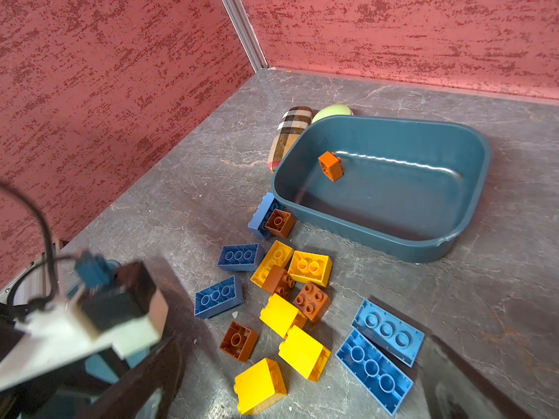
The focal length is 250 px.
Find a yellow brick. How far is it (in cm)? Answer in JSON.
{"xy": [260, 389], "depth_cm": 24.1}
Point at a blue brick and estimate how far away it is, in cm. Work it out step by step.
Location: (219, 297)
Edges: (194, 308), (241, 288)
Size in pixels = sqrt((241 - 194)^2 + (308 - 288)^2) = 51 px
True size ≈ 7.2 cm
Distance from the camera = focal length * true size / size in pixels = 250 * 7.2 / 51 = 35.3 cm
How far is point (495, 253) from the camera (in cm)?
26.0
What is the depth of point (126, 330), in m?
0.152
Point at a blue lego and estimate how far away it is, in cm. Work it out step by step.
Location: (379, 376)
Edges: (362, 384), (387, 358)
Size in pixels = sqrt((387 - 362)^2 + (384 - 358)^2) = 36 px
True size ≈ 3.3 cm
Distance from the camera = focal length * true size / size in pixels = 250 * 3.3 / 36 = 22.9 cm
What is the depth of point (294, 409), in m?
0.249
